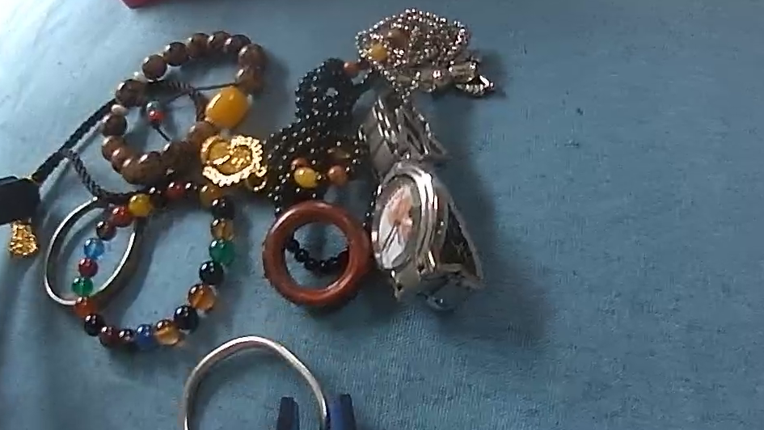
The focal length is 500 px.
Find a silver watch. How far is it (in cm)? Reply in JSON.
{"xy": [423, 249], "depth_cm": 11.3}
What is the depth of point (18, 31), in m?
0.319
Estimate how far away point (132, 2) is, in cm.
24.2
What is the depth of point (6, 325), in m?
0.190
